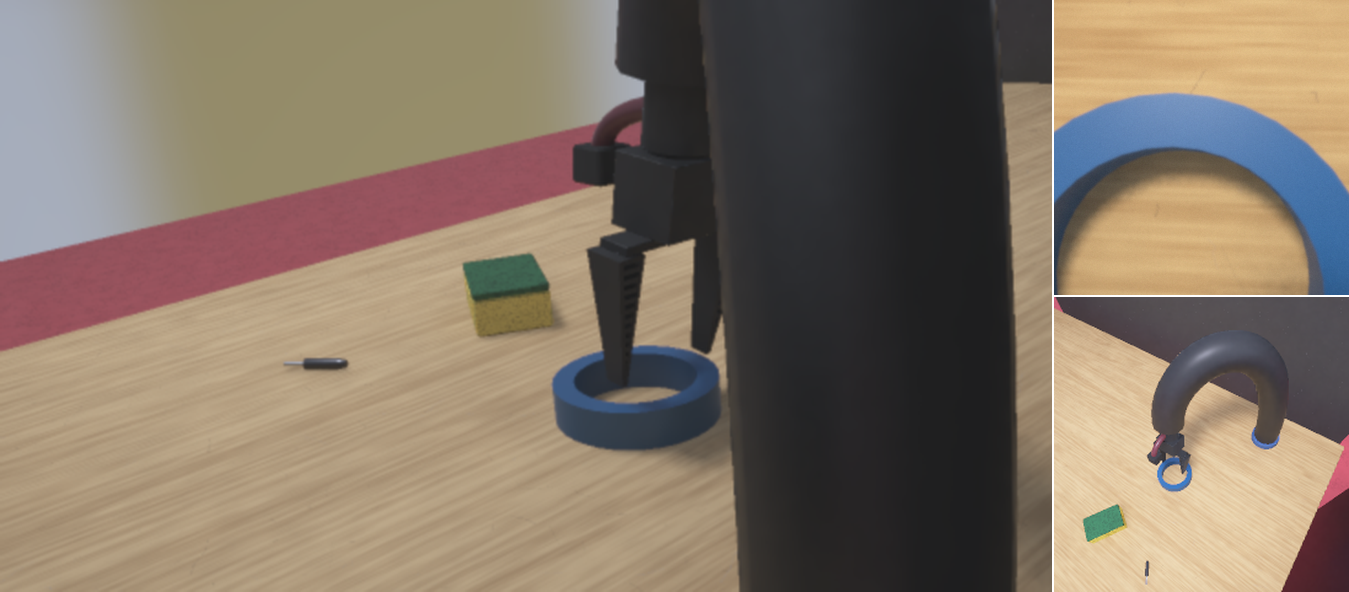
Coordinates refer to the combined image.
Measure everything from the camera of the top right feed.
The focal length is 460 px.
Operator: Depth comparison between the spot at pixel (1129, 117) and the spot at pixel (1059, 92): which is farther?
Robot: the spot at pixel (1059, 92)
Operator: Guess how far the spot at pixel (1117, 21) is from the lens. In centimeters, please.
Robot: approximately 14.2 cm
Operator: How far off is the spot at pixel (1075, 219) from whoever took this picture? In centimeters, please.
Robot: approximately 14.0 cm
Operator: From where this photo was taken, how far away is the spot at pixel (1113, 196)? In centimeters, please.
Robot: approximately 13.9 cm
Operator: please estimate depth for the spot at pixel (1292, 94)
In centimeters, please.
Robot: approximately 13.7 cm
